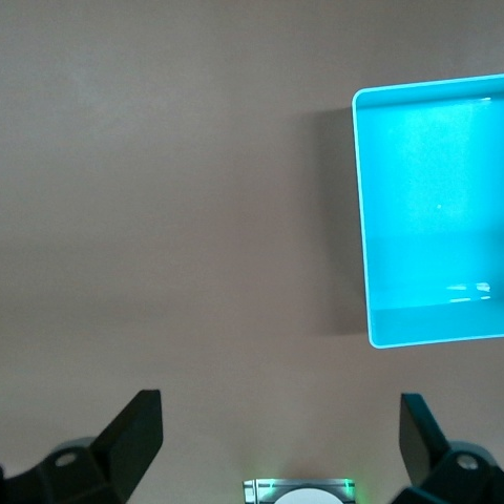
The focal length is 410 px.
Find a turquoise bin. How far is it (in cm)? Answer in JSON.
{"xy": [461, 156], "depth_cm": 56.4}
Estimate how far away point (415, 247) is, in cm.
59.8
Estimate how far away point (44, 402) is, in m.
0.675
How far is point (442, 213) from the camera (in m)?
0.585
